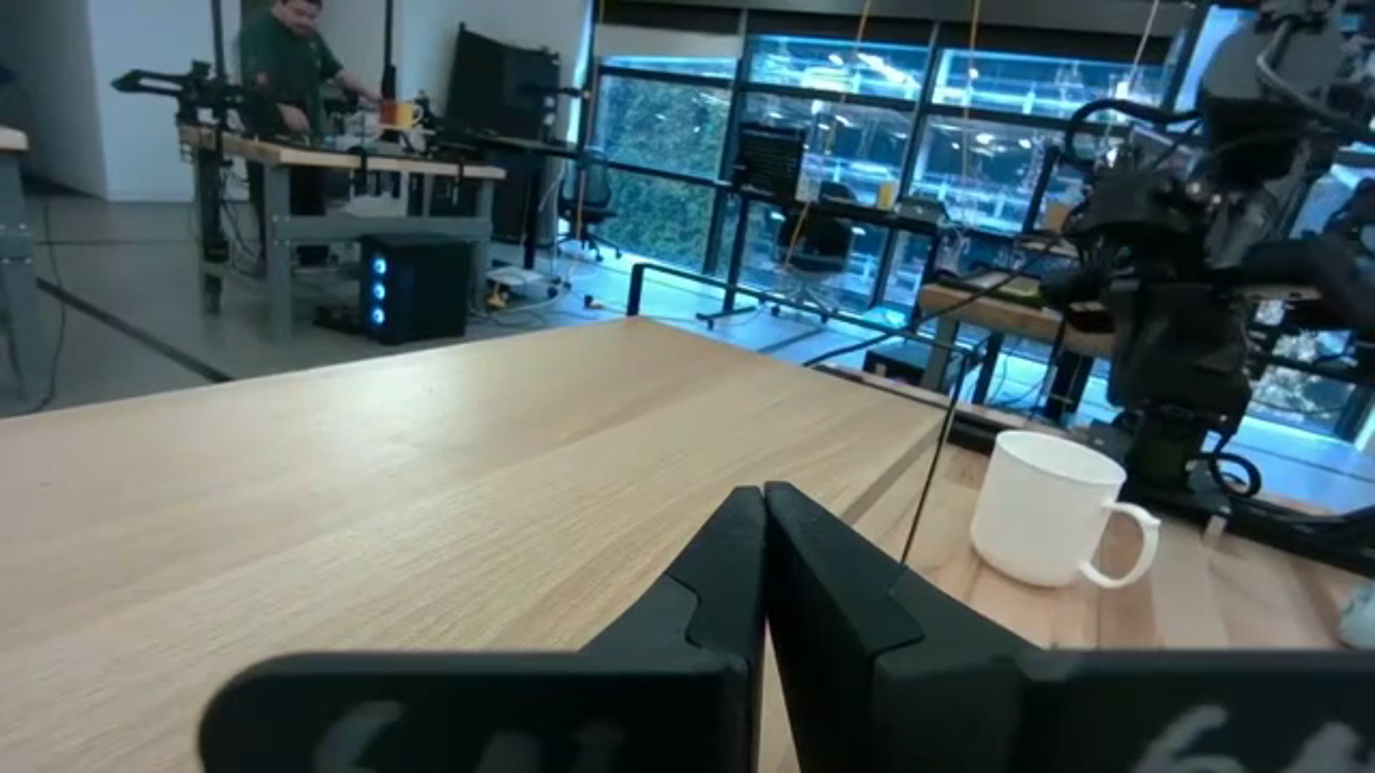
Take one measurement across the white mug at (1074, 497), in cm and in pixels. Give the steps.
True size ≈ 10.2 cm
Endpoints: (1051, 584), (1088, 450)
Size in pixels = √((1088 - 1051)² + (584 - 450)²) = 139 px
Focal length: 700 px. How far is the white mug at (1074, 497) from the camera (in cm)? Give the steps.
Depth = focal length · true size / size in pixels = 700 · 10.2 / 139 = 51.4 cm
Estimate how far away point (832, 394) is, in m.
0.35
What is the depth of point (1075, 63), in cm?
389.6
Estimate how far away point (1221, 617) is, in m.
0.50
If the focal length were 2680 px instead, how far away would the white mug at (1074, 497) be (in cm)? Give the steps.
Depth = focal length · true size / size in pixels = 2680 · 10.2 / 139 = 196.7 cm
